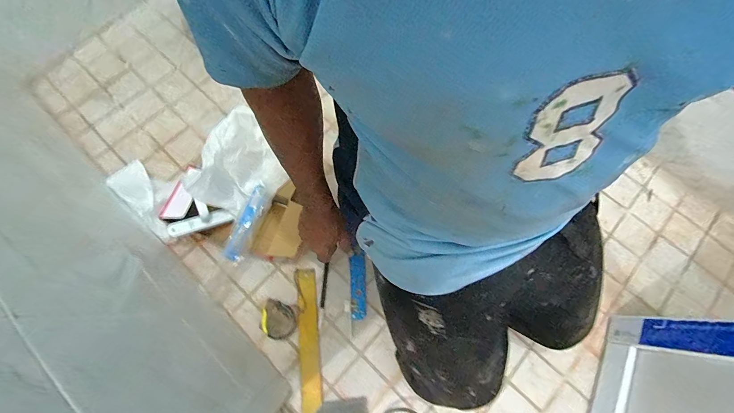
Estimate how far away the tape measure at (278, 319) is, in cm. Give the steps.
Endpoints: (276, 299), (276, 340)
Physical span ≈ 8.3 cm
Span in the image = 340 − 299 = 41 px
Focal length ≈ 320 px
Distance from the camera = focal length × physical span ÷ span in the image = 320 × 8.3 ÷ 41 = 64.8 cm
